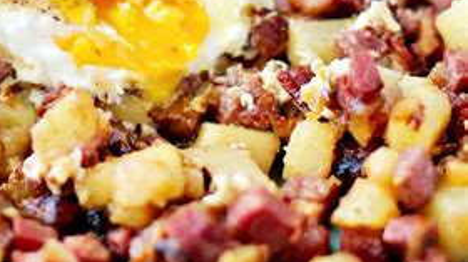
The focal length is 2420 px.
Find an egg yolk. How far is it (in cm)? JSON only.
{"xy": [134, 30], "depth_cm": 60.4}
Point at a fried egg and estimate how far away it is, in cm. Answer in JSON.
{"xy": [97, 4], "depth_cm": 61.0}
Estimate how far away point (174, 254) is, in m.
0.538
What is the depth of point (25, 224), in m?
0.553
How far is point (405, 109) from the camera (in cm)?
57.1
